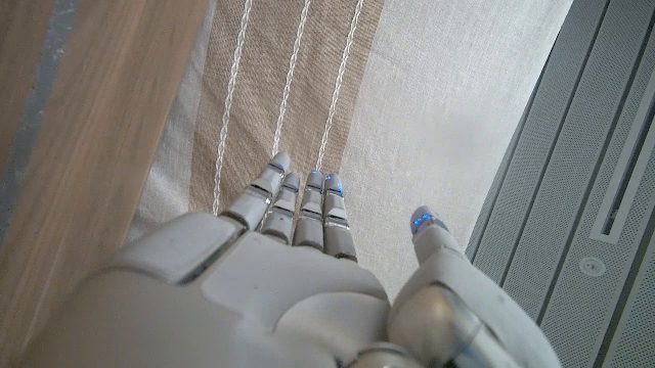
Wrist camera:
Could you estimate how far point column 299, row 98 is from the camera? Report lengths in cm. 50.6 cm
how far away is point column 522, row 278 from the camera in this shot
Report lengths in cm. 110.1 cm
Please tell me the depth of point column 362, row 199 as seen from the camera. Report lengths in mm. 589 mm
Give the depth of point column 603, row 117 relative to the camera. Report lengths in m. 0.968 m
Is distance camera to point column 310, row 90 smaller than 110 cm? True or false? True
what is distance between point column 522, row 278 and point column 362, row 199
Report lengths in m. 1.048 m
